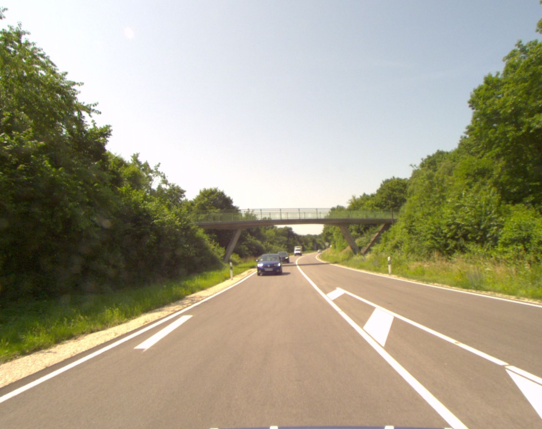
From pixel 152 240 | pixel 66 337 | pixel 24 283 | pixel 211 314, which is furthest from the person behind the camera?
pixel 152 240

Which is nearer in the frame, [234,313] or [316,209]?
[234,313]

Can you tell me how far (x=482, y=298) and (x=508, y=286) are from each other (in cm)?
346

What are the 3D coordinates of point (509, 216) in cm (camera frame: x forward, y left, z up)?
(1668, -1169, -16)

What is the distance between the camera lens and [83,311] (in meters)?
9.38

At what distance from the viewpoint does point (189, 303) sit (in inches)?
472

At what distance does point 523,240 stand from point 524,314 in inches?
399

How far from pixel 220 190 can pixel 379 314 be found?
49282 millimetres

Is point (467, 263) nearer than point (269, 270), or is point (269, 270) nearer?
point (467, 263)

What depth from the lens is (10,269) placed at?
10951 mm

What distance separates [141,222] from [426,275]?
16.5m

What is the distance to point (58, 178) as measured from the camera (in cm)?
1109

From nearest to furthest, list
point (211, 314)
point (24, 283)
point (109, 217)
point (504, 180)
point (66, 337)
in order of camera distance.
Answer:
point (66, 337)
point (211, 314)
point (24, 283)
point (109, 217)
point (504, 180)

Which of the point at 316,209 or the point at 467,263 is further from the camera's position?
the point at 316,209

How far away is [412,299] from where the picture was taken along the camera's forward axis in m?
10.7

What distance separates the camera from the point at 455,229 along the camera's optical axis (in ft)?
70.4

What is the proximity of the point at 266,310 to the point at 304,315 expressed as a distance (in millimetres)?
1472

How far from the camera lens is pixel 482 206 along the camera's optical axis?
63.3 ft

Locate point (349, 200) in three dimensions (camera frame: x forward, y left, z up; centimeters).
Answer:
(5891, -1349, 223)

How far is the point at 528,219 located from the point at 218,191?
146 ft

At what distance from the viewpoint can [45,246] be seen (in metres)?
12.0

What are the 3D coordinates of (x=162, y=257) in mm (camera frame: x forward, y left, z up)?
(22488, 7185, -2909)

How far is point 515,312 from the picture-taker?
7.96 m
